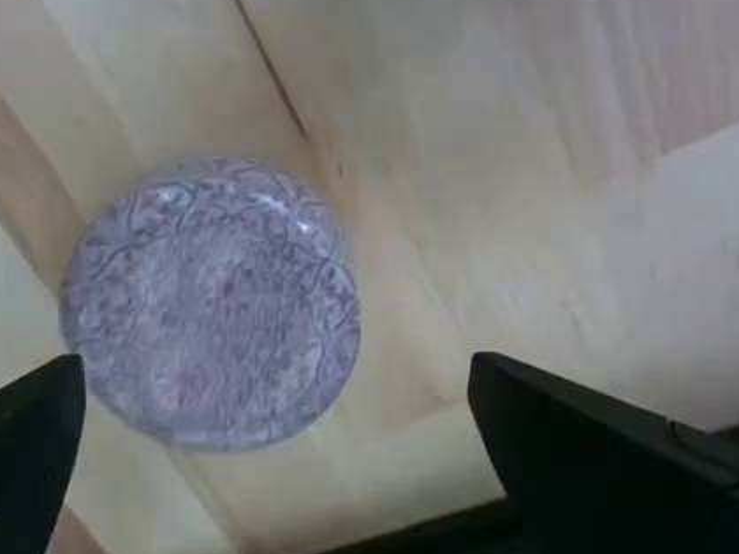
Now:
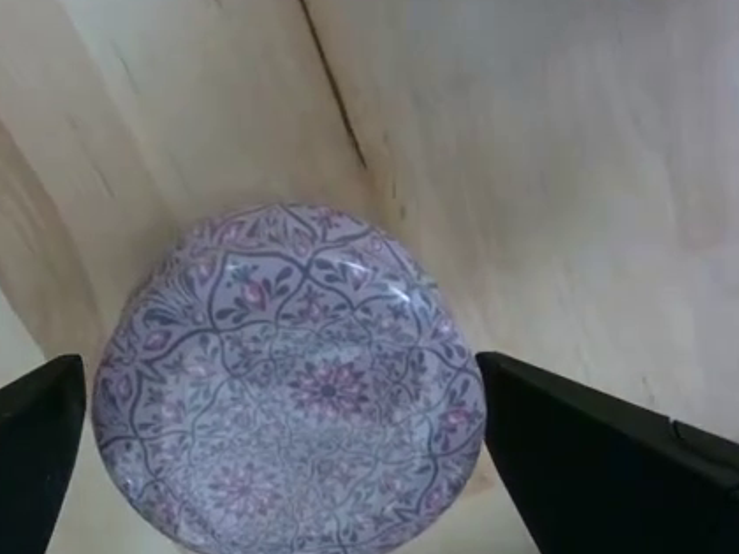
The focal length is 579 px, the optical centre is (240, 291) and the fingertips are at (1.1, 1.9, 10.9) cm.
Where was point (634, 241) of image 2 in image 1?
[536, 187]
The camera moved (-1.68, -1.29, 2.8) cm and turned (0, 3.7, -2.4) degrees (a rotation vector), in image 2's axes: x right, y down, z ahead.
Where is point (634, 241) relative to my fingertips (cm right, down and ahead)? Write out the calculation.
In image 1: (536, 187)
Lens distortion: small
Without the rotation = (536, 187) rotated by (0, -3.7, 2.4) degrees = (494, 201)
Parallax in x = 494 - 634 = -140 px
Pixels from centre = 494 - 240 = 254 px
Depth = (focal length * move right - pixels from centre * move ahead) / parallax = (579 * (-1.68) - 254 * 2.8) / (-140) = (-972.72 - 711.2) / (-140) = -1683.92 / (-140) = 12.0 cm
Right of the camera = (x - centre x) * depth / focal length = (634 - 240) * 12.0 / 579 = 8.2 cm
Down from the camera = (y - centre y) * depth / focal length = (241 - 291) * 12.0 / 579 = -1.0 cm
From the fingertips = (right, down, depth) - fingertips = (8.2, -1.0, 12.0) - (1.1, 1.9, 10.9) = (7.1, -2.9, 1.1) cm
If I closed now, would that point be between the fingertips? no
